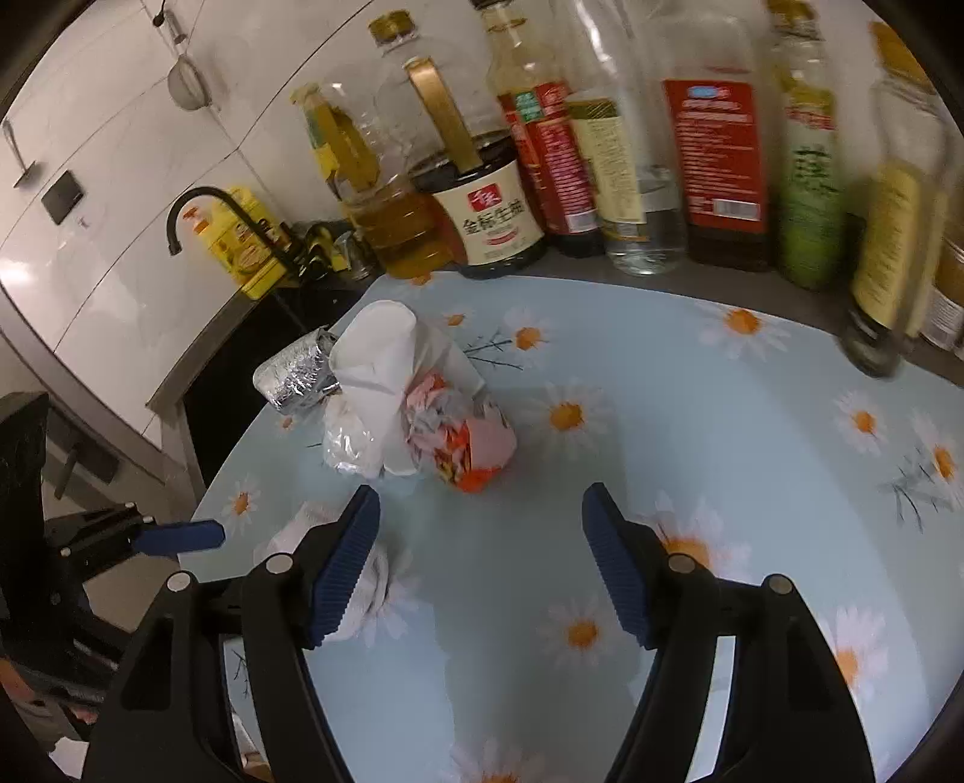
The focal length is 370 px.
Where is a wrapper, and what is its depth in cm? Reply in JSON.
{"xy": [463, 438], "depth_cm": 16.7}
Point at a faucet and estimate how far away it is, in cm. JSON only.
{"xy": [289, 262], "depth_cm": 61.8}
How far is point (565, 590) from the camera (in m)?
0.148
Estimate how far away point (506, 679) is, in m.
0.131
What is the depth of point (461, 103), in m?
0.253
